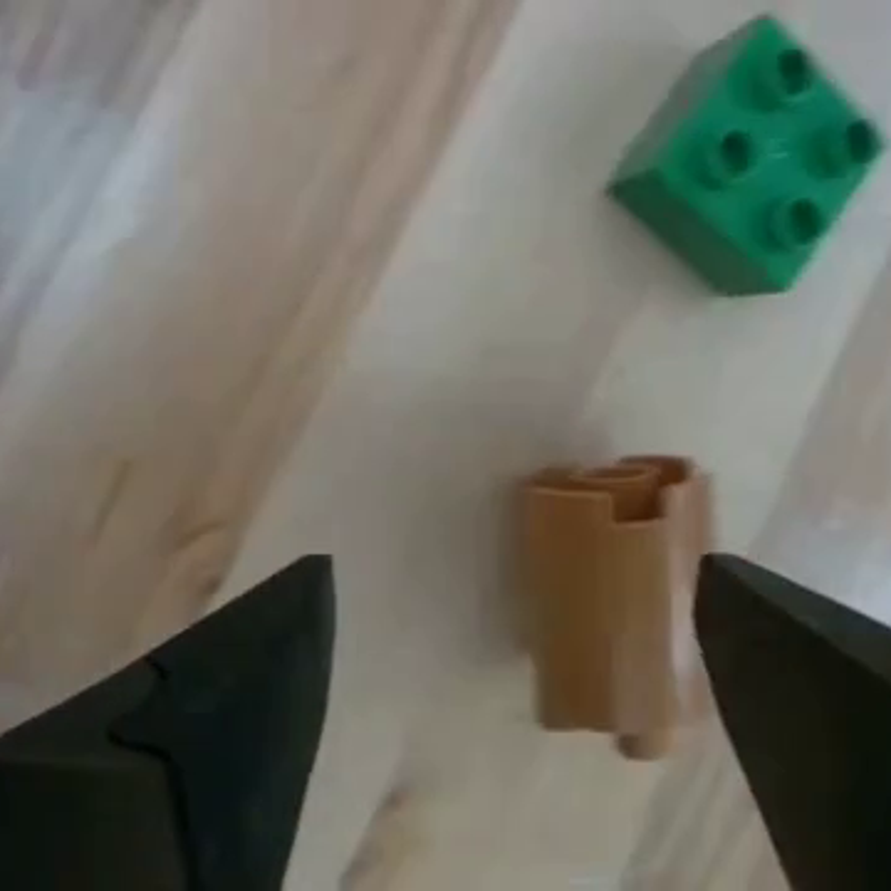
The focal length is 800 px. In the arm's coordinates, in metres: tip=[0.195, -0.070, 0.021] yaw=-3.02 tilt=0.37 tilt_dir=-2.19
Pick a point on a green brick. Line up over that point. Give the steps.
Green brick: pixel (746, 152)
Spot straight below the gripper: (461, 545)
Offset right in the picture ≈ 0.041 m
Offset up in the picture ≈ 0.065 m
Picture right, in the arm's axes = (cos(yaw), sin(yaw)) = (cos(-3.02), sin(-3.02)) = (-0.993, -0.121)
Picture up, in the arm's axes = (-sin(yaw), cos(yaw)) = (0.121, -0.993)
Move = offset right × picture right + offset up × picture up = 0.041 × (-0.993, -0.121) + 0.065 × (0.121, -0.993) = (-0.033, -0.070) m
Target = tip + move = (0.195, -0.070) + (-0.033, -0.070) = (0.162, -0.140) m
Length of the move = √((-0.033)² + (-0.070)²) = 0.077 m
Lined up before the move (within 0.02 m)? 0.077 ≥ 0.02, so no
